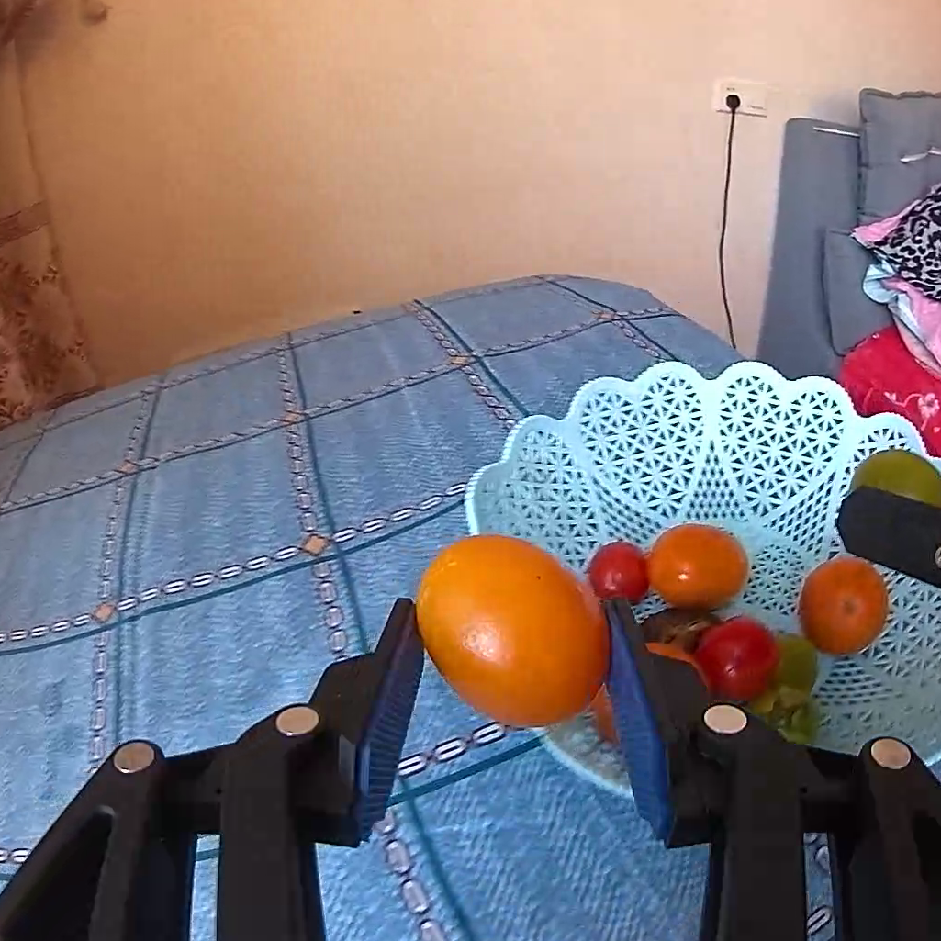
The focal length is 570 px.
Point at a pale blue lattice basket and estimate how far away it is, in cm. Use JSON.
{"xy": [754, 453], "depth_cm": 26.7}
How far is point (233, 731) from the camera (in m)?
0.19
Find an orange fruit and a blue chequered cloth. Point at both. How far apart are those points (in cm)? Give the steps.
Orange fruit: at (514, 631), depth ≈ 10.2 cm
Blue chequered cloth: at (157, 560), depth ≈ 26.3 cm
Difference across the image ≈ 19.5 cm
Depth difference = 26.3 − 10.2 = 16.1 cm
Straight-line distance = √(difference across the image² + depth difference²) = √(19.5² + 16.1²) = 25.3 cm
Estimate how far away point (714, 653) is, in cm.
16.7
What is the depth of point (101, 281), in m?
0.86
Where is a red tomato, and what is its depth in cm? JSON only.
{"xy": [738, 651], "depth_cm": 16.5}
